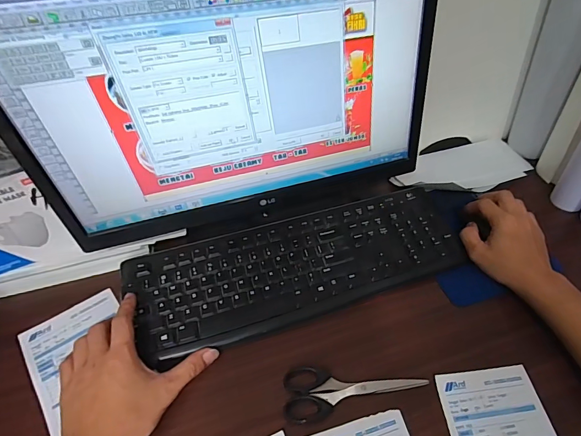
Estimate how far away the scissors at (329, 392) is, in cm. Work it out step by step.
Edge pixels: (283, 382), (429, 382)
True size across the line of sight ≈ 15.5 cm
Size in the image = 429 − 283 = 146 px
Focal length ≈ 370 px
Depth = focal length × true size ÷ size in the image = 370 × 15.5 ÷ 146 = 39.3 cm
